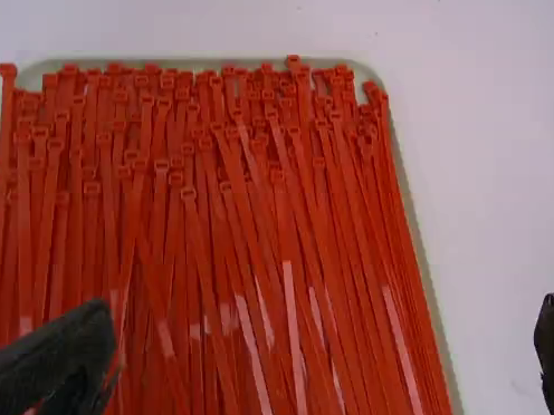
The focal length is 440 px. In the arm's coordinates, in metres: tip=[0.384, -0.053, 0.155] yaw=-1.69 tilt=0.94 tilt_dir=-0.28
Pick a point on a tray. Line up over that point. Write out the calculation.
Tray: at (399, 179)
Where the gripper would land: (261, 358)
Error right in the picture ≈ 0.095 m
Error up in the picture ≈ 0.122 m
Picture right, in the arm's axes = (cos(yaw), sin(yaw)) = (cos(-1.69), sin(-1.69)) = (-0.119, -0.993)
Picture up, in the arm's axes = (-sin(yaw), cos(yaw)) = (0.993, -0.119)
Move = error right × picture right + error up × picture up = 0.095 × (-0.119, -0.993) + 0.122 × (0.993, -0.119) = (0.110, -0.109) m
New position = tip + move = (0.384, -0.053) + (0.110, -0.109) = (0.494, -0.162) m
Length of the move = √(0.110² + (-0.109)²) = 0.155 m
Lined up already (within 0.02 m)? 0.155 ≥ 0.02, so no
